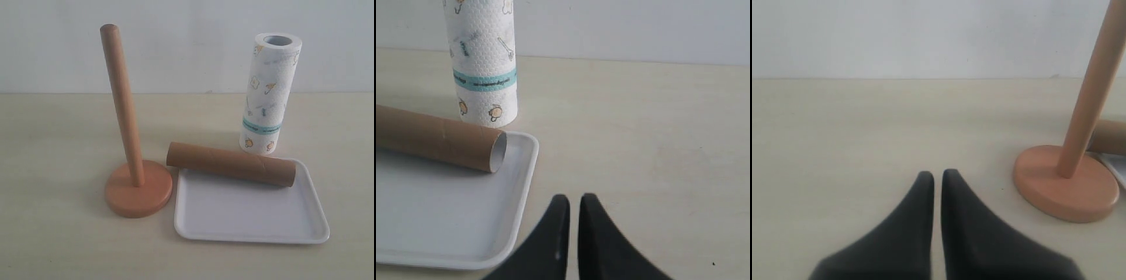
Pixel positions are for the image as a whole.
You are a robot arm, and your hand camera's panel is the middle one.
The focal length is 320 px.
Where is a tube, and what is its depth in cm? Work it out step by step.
Pixel: (436, 136)
Edge pixels: (431, 159), (440, 117)
Size in pixels = sqrt((440 - 431)^2 + (159 - 117)^2) = 43 px
Physical size: about 4.9 cm
Distance = focal length * physical size / size in pixels = 320 * 4.9 / 43 = 36.5 cm
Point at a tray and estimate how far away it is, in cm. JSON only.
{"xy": [511, 230], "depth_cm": 31.0}
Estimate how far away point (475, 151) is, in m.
0.352
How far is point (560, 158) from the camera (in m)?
0.404
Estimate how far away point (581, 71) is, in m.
0.622
